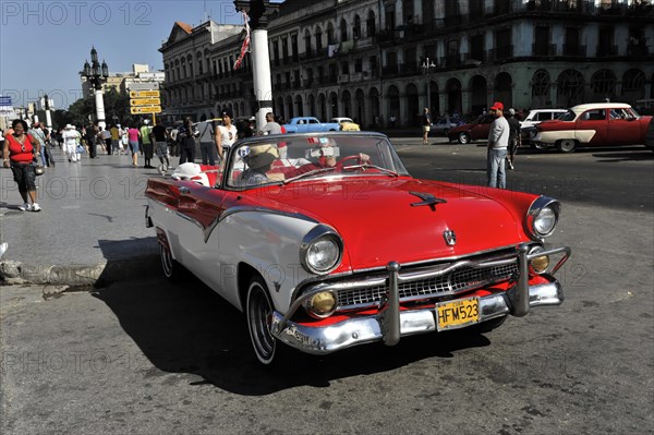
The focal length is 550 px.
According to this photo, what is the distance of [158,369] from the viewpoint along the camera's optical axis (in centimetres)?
386

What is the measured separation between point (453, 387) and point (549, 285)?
3.26 feet

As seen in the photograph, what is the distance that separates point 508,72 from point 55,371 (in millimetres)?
42519

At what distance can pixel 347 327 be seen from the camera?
3.09m

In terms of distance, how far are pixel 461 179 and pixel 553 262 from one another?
25.6 ft

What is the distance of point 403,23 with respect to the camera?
5112cm

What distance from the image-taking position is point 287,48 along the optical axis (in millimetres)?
67625

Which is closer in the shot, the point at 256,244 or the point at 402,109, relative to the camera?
the point at 256,244

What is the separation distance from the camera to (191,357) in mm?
4043

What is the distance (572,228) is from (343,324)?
6.04 meters

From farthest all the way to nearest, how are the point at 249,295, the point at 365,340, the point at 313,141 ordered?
the point at 313,141, the point at 249,295, the point at 365,340

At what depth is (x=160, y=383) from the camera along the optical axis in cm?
362

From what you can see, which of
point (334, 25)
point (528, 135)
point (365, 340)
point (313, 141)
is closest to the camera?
point (365, 340)

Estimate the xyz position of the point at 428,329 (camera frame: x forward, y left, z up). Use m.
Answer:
(3.20, -0.59, -0.65)

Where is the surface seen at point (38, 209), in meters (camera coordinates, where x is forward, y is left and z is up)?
(10.16, 5.28, 0.14)

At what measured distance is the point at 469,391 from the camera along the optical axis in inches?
131

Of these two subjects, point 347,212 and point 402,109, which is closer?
point 347,212

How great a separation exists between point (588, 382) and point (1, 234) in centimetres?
803

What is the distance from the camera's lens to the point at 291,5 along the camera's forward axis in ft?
217

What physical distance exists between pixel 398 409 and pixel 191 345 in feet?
6.04

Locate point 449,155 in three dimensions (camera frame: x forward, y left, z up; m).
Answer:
(21.52, -4.76, 2.41)

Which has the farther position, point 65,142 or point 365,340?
point 65,142

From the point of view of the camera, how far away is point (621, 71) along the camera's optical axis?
44188 mm
